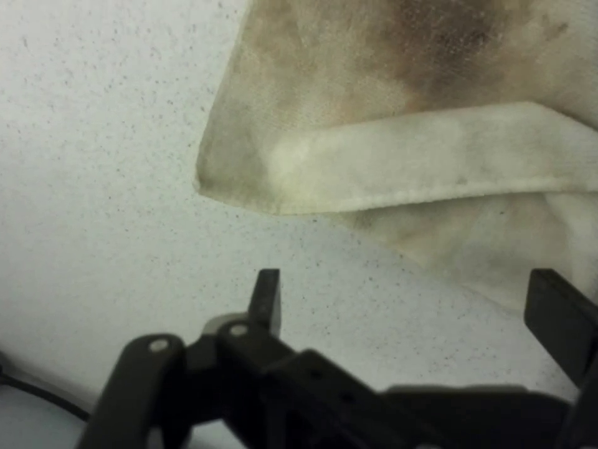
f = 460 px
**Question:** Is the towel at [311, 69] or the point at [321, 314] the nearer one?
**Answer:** the towel at [311, 69]

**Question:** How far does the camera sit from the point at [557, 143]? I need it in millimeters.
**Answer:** around 186mm

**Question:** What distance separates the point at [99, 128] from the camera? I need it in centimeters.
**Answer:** around 31.3cm

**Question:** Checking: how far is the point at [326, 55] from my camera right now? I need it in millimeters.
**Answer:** around 218mm

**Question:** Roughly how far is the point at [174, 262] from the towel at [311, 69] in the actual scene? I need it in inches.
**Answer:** around 7.9in

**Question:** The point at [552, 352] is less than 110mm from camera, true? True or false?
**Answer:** false

